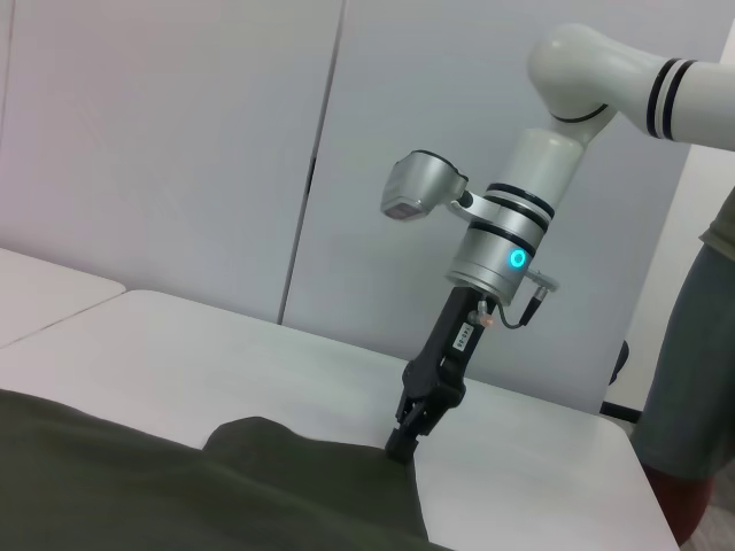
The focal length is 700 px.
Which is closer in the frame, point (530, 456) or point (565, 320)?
point (530, 456)

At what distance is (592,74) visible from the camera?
508 millimetres

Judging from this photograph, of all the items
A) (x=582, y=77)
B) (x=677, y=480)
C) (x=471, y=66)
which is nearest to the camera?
(x=582, y=77)

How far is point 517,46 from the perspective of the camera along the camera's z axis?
73.3 centimetres

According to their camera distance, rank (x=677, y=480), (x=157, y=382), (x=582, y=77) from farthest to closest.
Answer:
(x=677, y=480), (x=157, y=382), (x=582, y=77)

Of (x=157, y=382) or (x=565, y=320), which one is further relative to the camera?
(x=565, y=320)

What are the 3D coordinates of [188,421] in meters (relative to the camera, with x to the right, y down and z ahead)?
(-0.136, 0.114, 0.563)

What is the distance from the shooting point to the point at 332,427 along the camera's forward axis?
0.608 metres

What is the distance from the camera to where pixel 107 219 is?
84.6cm

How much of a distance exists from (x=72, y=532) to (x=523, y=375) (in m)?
0.537

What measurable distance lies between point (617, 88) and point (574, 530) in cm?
32.8

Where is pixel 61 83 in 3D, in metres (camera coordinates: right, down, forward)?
(-0.342, -0.227, 0.812)

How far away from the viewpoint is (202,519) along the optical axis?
437mm

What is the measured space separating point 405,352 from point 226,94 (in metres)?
0.360

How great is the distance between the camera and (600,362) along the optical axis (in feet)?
2.603

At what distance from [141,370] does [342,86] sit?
368mm

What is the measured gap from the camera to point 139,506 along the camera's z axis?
438 millimetres

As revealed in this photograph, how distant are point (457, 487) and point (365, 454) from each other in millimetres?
77

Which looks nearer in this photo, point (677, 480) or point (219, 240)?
point (219, 240)

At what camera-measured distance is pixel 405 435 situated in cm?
54.9

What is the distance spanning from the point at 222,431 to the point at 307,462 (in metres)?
0.072

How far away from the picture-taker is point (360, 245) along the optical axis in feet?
2.648

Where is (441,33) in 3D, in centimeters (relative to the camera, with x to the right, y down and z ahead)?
(8.6, -25.9, 74.0)
